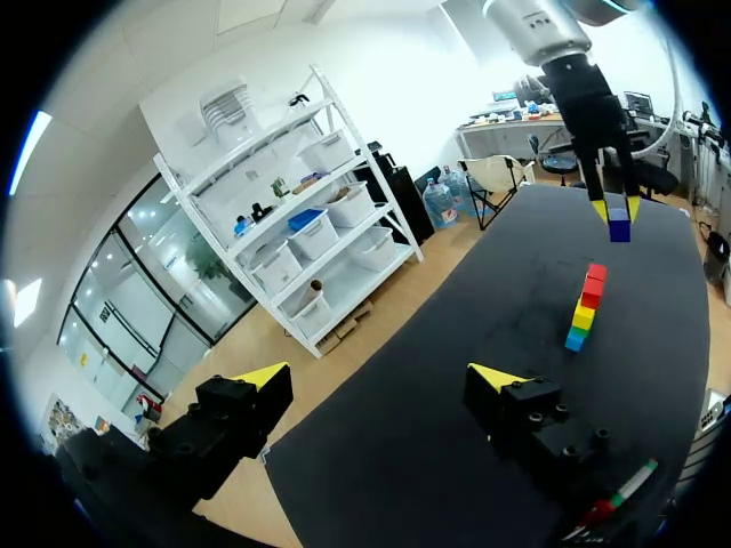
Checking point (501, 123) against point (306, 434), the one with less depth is point (306, 434).
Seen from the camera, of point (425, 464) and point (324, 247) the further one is point (324, 247).
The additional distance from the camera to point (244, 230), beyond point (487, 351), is 94 cm.
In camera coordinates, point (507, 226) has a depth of 61 cm.
